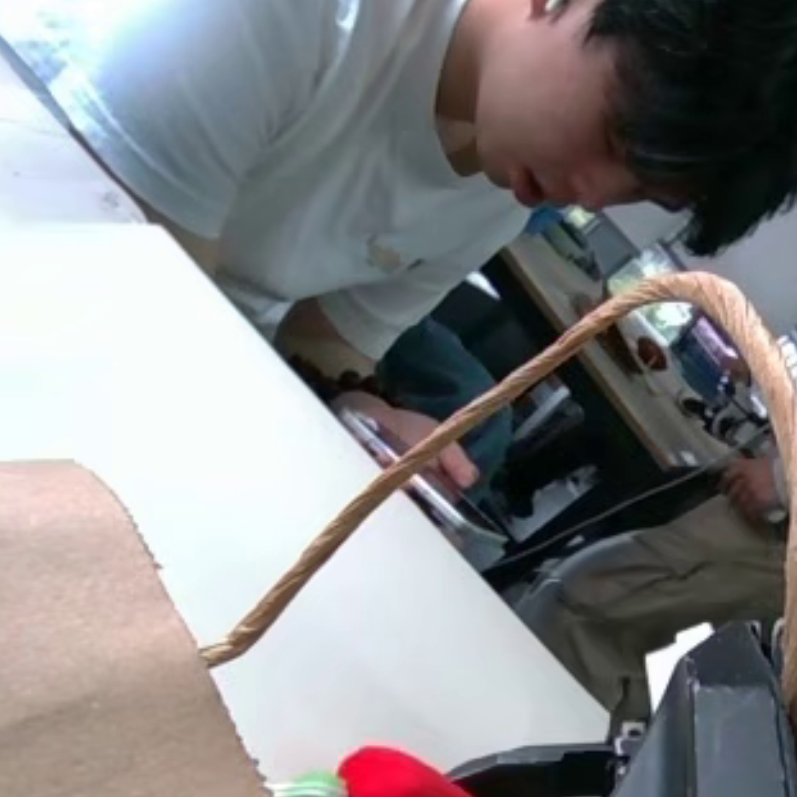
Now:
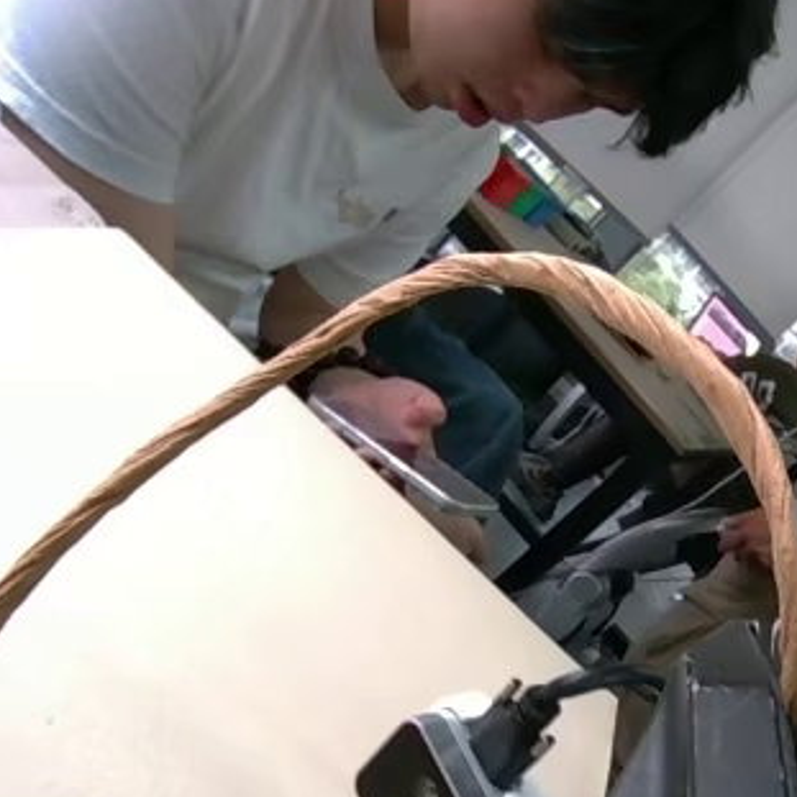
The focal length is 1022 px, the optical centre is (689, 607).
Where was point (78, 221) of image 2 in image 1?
[123, 217]
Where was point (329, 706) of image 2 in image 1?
[353, 709]
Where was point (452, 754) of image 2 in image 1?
moved
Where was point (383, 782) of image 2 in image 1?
moved
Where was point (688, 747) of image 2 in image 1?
on the gripper
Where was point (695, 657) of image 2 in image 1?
on the gripper
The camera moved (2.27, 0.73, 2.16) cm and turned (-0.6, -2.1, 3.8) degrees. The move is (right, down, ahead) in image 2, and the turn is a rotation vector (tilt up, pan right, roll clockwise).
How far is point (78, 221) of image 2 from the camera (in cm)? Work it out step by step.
Same point in image 1: (123, 217)
Lens distortion: too large to triangulate
Depth ≈ 52.0 cm
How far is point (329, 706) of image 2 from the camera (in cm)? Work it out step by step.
Same point in image 1: (353, 709)
Lens distortion: small
Corrected for the turn = (353, 709) rotated by (0.6, 2.1, -3.8) degrees = (401, 718)
Parallax in x = 401 - 329 = 72 px
Pixels from centre = 401 - 689 = -288 px
Depth = (focal length × move right - pixels from centre × move ahead) / parallax = (1022 × 2.27 - (-288) × 2.16) / 72 = (2319.94 - (-622.08)) / 72 = 2942.02 / 72 = 40.9 cm
